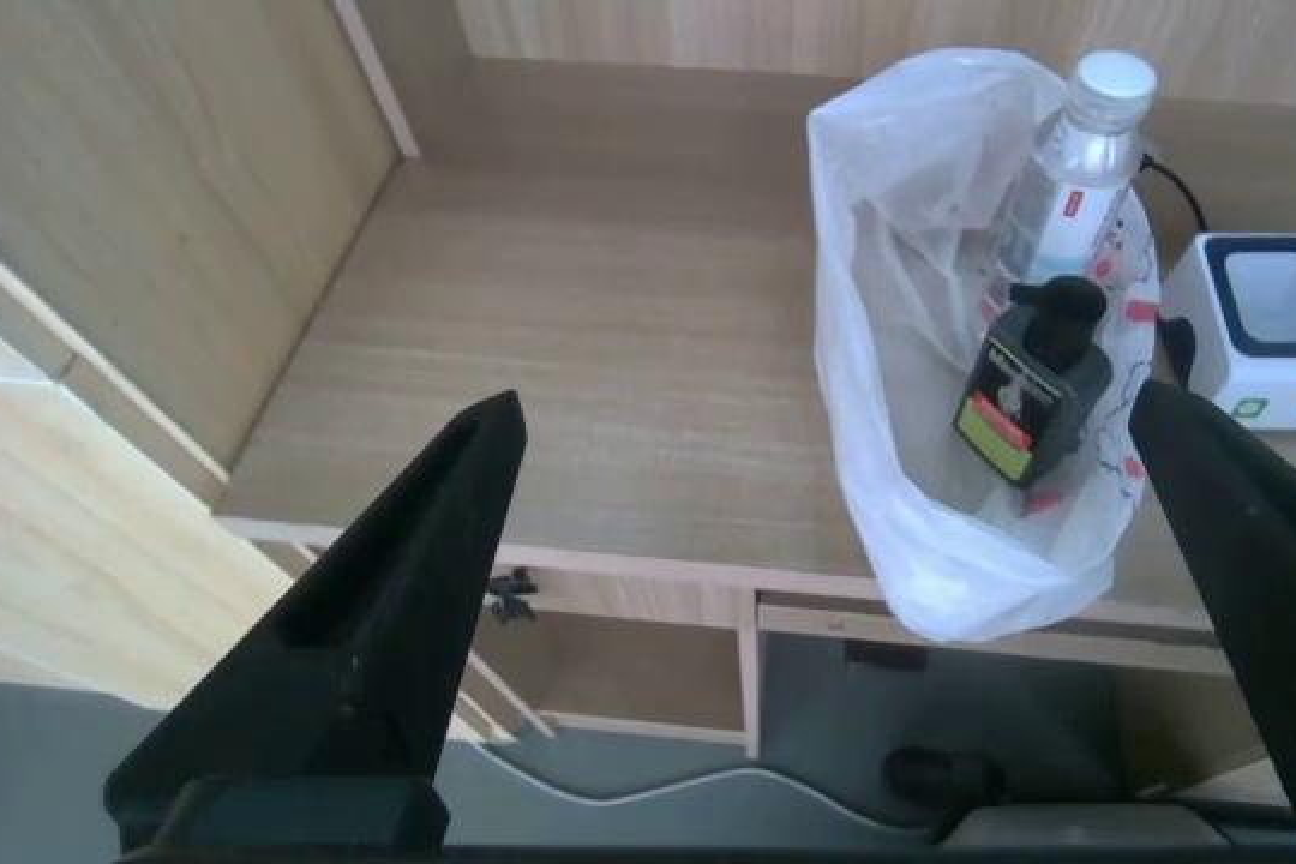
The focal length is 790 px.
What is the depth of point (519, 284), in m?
0.553
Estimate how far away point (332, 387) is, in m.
0.503
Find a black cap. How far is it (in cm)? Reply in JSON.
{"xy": [1069, 301], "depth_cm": 37.3}
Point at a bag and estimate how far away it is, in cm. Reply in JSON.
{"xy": [987, 550], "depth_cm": 35.3}
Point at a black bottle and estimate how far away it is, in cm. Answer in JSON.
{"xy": [1042, 375], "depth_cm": 39.9}
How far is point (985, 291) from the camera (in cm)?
49.4
